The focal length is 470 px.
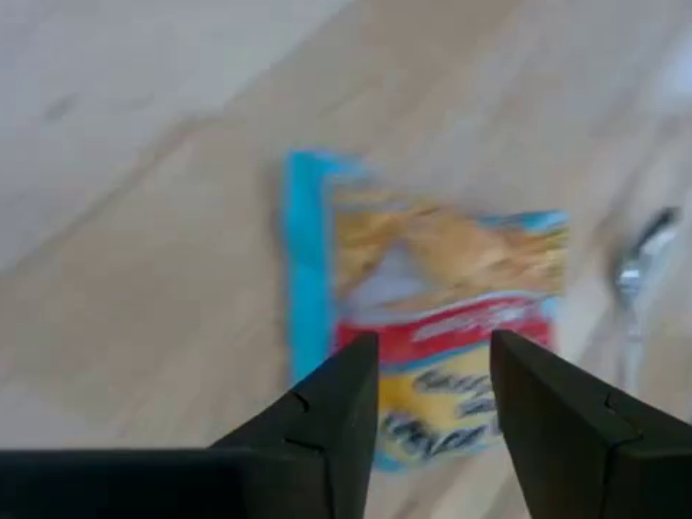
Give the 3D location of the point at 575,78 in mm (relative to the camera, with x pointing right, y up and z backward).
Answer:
(132, 104, -257)

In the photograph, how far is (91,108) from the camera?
0.479ft

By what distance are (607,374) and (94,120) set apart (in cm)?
31.9

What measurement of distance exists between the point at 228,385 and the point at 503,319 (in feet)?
0.34

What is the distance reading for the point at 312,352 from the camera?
17.8cm

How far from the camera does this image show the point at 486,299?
6.56 inches

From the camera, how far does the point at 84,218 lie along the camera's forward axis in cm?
14.8

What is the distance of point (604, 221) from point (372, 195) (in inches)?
7.72

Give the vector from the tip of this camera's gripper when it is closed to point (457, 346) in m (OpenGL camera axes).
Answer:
(0.020, -0.011, -0.056)

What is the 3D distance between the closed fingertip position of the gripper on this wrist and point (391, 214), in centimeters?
6.5

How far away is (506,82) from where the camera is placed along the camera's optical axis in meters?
0.23

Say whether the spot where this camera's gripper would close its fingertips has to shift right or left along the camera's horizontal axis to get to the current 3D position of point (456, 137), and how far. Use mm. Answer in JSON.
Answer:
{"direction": "right", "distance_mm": 32}

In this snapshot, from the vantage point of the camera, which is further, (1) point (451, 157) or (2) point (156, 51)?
(1) point (451, 157)

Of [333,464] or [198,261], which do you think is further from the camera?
[198,261]

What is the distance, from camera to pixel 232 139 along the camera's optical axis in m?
0.17

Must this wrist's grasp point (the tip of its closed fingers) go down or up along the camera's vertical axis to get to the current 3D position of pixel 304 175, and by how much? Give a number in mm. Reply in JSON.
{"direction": "up", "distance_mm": 49}

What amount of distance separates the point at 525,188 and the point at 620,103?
10.6cm

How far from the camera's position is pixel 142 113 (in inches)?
6.01

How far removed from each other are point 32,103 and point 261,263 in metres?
0.08

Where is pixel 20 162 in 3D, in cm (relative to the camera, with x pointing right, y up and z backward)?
(-9.1, 2.7, -13.9)

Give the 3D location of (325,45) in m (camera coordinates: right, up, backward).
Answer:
(-0.008, 0.082, -0.181)

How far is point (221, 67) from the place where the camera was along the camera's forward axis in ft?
0.54

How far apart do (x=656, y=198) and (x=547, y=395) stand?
312mm

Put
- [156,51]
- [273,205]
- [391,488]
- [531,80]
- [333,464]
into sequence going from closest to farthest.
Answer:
1. [333,464]
2. [156,51]
3. [273,205]
4. [391,488]
5. [531,80]

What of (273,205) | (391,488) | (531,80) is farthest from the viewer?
(531,80)

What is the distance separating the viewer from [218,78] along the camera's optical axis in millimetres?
163

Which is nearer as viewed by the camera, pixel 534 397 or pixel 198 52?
pixel 534 397
